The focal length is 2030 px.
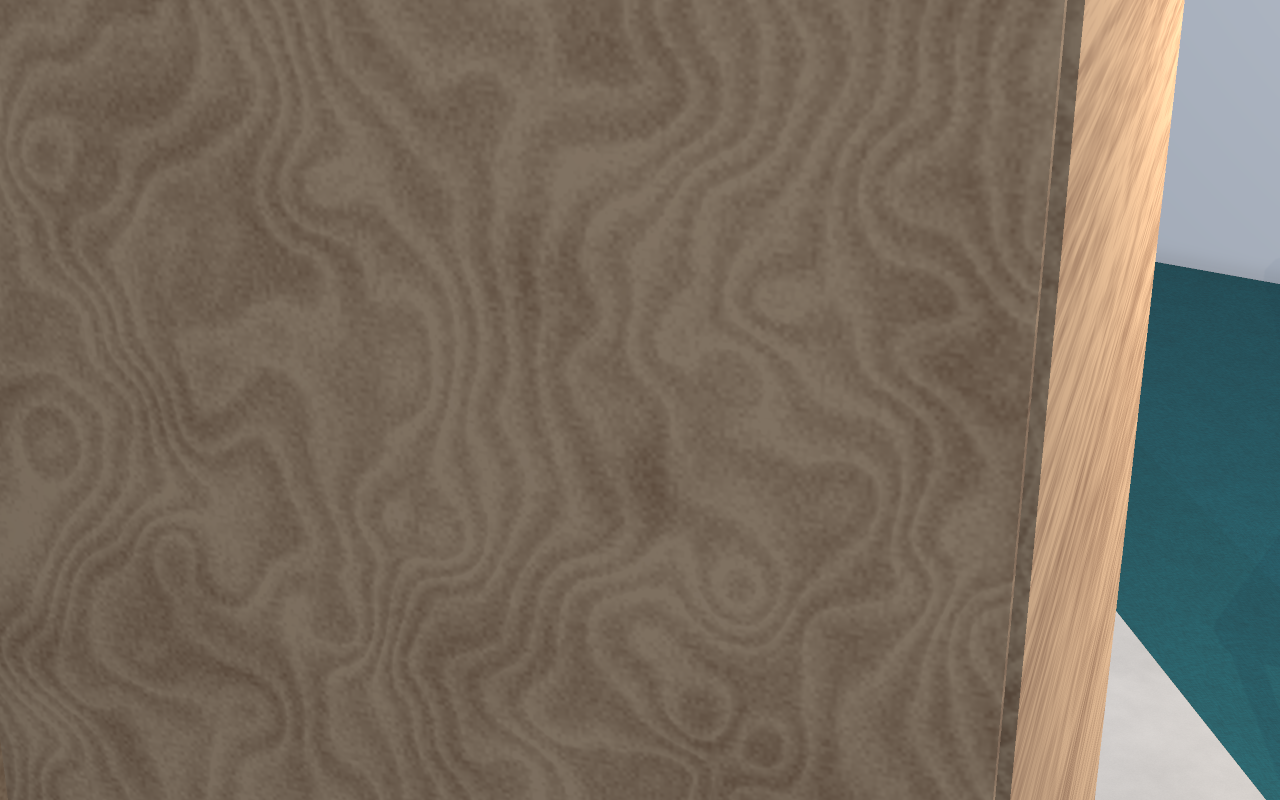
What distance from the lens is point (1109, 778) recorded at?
3.609ft

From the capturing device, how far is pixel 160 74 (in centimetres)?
46.9

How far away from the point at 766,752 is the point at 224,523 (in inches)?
5.79

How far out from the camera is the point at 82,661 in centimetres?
54.1

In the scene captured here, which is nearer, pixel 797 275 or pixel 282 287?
pixel 797 275

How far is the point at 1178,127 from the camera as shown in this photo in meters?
4.066

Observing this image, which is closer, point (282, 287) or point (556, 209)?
point (556, 209)

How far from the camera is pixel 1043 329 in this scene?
43.1 cm

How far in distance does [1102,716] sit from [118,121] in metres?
0.589

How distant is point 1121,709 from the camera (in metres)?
1.167

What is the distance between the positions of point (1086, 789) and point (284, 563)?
1.507 ft

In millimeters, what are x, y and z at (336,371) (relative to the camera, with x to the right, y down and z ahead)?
(-72, -7, 484)

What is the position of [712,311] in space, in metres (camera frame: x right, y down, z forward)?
(0.016, -0.020, 0.448)

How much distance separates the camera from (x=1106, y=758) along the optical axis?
44.03 inches

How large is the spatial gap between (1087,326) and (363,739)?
214 millimetres

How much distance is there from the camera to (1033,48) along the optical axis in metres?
0.406

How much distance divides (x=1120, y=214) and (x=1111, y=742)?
0.607 meters

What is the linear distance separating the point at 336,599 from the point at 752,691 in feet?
0.354

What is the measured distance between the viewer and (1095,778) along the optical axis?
929 mm

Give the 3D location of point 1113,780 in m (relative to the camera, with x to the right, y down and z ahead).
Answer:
(0.256, 0.206, 1.098)
